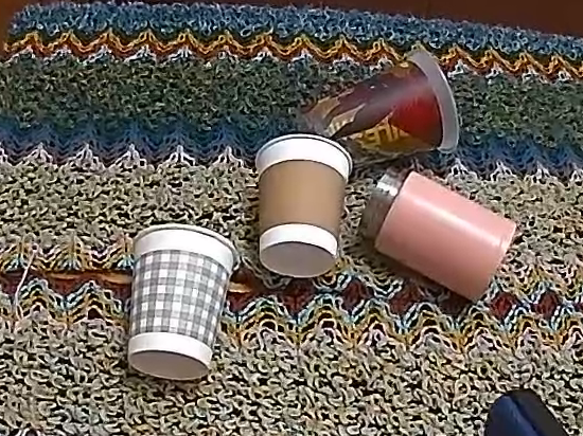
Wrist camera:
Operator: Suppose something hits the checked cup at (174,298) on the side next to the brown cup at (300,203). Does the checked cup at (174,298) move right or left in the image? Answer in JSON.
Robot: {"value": "left"}
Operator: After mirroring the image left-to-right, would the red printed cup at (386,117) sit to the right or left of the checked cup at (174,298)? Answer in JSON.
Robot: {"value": "left"}
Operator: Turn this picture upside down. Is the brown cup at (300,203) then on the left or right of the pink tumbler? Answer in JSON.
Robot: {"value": "right"}
